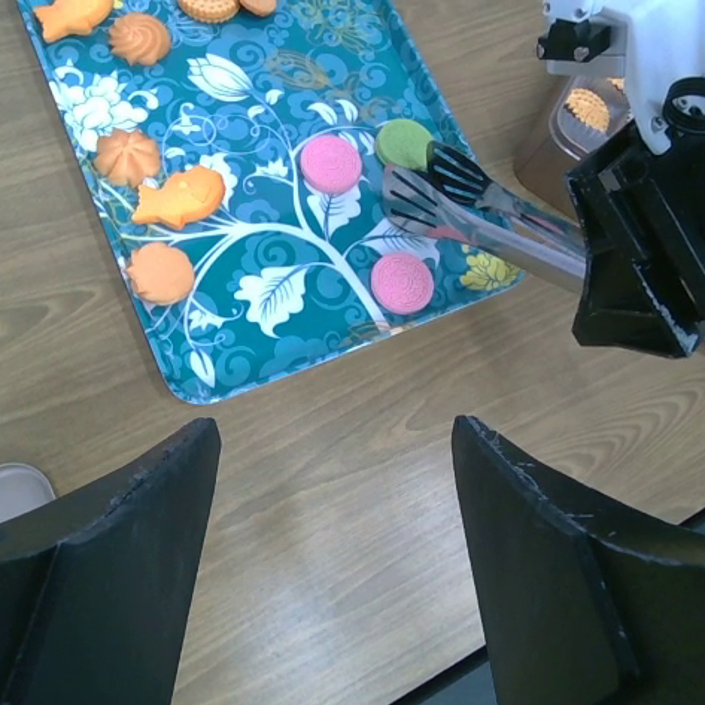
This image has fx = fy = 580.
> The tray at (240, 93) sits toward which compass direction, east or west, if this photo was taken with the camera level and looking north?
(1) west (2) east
(1) west
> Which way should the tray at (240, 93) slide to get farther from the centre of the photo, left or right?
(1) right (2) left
(2) left
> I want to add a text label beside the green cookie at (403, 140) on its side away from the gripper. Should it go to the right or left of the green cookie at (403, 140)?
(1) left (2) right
(2) right
